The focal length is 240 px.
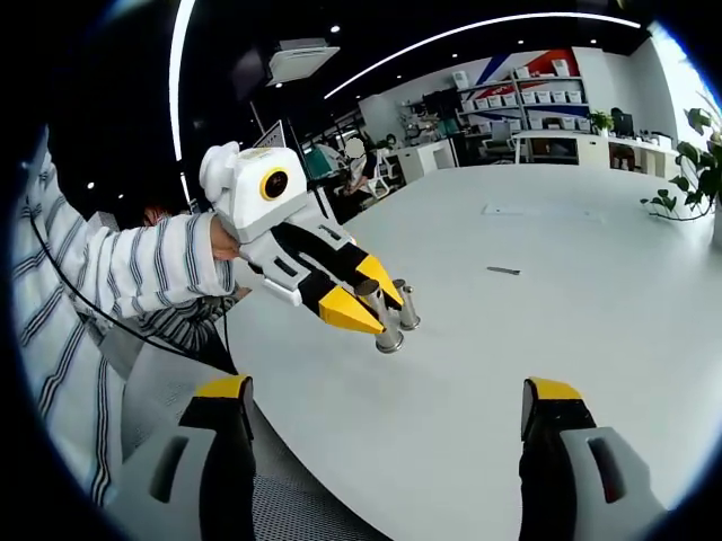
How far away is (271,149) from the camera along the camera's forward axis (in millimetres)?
157

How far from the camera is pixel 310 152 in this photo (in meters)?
1.745

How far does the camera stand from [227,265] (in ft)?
0.833

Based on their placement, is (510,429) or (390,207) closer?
(510,429)

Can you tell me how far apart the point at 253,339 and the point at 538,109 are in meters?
5.534

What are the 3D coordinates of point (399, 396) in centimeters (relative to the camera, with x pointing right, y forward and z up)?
(2.4, 21.8, -12.1)

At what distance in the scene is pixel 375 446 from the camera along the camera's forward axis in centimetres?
17.7

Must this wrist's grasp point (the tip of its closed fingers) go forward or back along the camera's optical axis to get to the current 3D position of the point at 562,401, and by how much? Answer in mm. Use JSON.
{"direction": "back", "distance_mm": 67}

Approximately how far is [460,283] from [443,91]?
4.191 m

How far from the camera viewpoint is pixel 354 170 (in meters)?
2.436

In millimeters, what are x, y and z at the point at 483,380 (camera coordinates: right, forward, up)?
(104, 199, -101)

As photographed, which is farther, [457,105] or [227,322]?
[457,105]

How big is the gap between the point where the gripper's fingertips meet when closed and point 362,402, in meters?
0.123

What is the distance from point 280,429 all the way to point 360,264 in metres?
0.210

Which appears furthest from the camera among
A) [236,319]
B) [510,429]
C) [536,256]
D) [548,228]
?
[236,319]

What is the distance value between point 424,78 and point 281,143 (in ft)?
18.474

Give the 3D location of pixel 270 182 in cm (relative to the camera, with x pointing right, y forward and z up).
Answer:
(-7.9, 15.6, 7.0)

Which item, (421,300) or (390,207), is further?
(390,207)

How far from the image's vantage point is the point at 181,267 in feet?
0.670

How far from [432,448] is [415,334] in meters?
0.145

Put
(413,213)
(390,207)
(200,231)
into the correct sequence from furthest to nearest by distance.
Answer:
(390,207) → (413,213) → (200,231)

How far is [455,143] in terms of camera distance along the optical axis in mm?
3770

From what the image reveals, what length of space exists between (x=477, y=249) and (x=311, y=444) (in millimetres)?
385

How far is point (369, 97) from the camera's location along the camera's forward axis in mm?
4881

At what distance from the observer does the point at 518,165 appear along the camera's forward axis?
83.6cm

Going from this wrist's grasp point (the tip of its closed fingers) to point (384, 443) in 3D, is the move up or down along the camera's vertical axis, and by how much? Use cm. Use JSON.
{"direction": "down", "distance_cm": 9.0}

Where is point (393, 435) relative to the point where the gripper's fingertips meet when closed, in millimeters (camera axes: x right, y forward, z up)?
(12, 57, -84)
